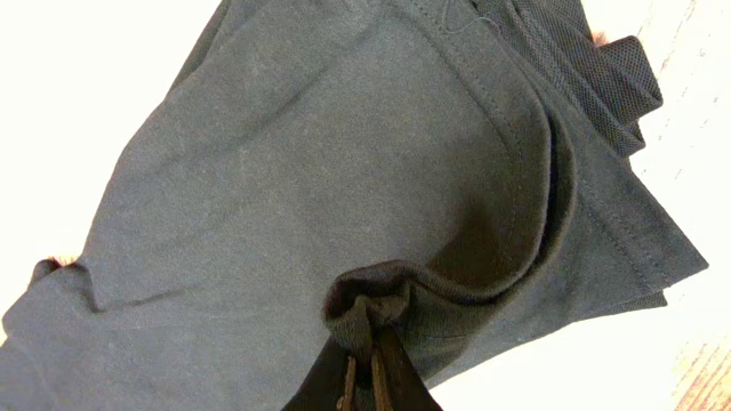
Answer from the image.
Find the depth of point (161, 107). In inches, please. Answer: About 6.9 inches from the camera.
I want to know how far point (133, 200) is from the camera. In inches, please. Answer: 8.1 inches or so.
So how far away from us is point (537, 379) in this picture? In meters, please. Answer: I'd say 0.182 meters.
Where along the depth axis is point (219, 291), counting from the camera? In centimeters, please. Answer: The depth is 21.1 centimeters.
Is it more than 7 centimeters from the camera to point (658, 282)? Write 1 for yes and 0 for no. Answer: 1
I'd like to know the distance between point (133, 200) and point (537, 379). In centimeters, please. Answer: The distance is about 23.4 centimeters.
